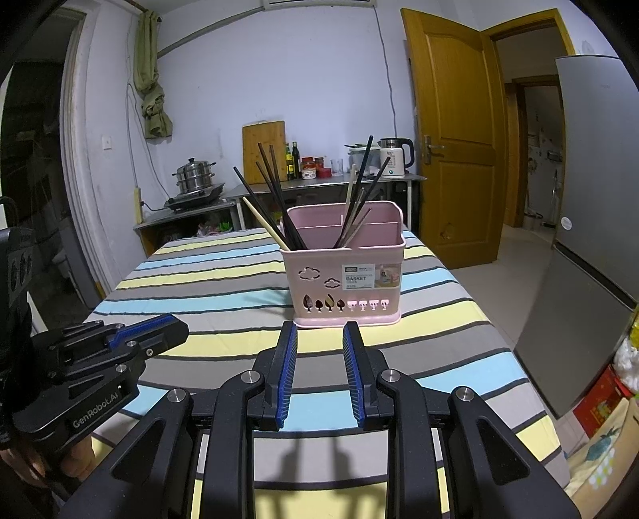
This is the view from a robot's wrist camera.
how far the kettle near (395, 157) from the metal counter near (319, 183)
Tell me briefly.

About 0.47m.

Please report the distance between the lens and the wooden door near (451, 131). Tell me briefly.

That's 1.25m.

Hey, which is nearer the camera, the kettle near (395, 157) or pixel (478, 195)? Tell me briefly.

the kettle near (395, 157)

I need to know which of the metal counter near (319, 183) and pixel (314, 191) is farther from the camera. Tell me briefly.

The more distant is pixel (314, 191).

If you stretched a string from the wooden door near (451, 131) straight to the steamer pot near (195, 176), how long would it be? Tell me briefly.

Close to 1.68m.

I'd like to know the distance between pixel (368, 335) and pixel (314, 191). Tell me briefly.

Somewhere around 1.51m.

